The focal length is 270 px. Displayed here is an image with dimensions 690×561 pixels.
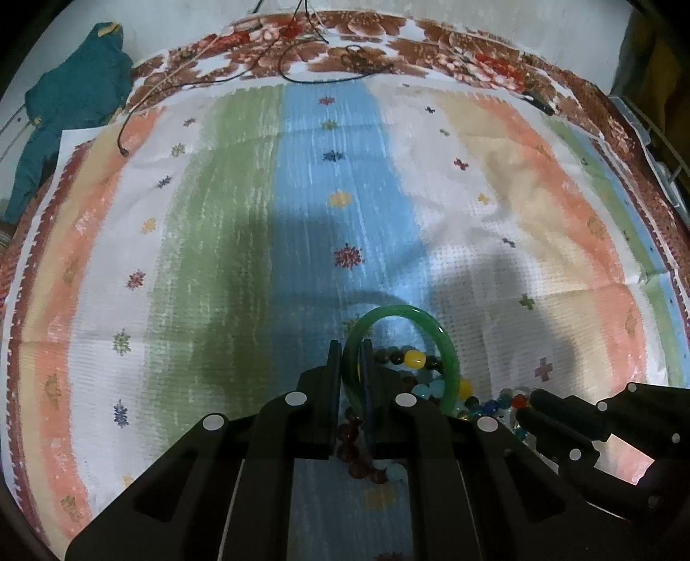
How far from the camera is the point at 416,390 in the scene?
146 millimetres

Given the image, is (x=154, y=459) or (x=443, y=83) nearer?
(x=154, y=459)

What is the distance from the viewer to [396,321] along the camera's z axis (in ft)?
0.576

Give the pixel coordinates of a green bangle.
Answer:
[431, 332]

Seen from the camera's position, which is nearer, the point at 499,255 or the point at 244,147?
the point at 499,255

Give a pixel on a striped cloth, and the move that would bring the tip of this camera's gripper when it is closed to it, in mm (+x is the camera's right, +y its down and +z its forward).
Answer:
(259, 216), offset (-76, -92, 78)

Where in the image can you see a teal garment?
(64, 108)

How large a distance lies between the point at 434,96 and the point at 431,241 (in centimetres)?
29.7

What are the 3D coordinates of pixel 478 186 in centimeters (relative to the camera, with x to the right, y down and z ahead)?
(13.3, -10.2, 23.9)

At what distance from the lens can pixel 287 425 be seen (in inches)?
2.67

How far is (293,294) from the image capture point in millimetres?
182

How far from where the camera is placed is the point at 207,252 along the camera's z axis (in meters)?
0.192

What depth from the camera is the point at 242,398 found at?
14.8 cm

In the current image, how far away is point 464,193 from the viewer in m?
0.232

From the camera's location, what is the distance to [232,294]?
0.586ft

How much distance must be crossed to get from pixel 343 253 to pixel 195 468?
6.65 inches

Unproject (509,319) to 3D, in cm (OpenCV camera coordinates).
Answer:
(12.2, 2.6, 17.6)

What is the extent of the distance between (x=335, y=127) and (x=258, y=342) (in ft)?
0.798
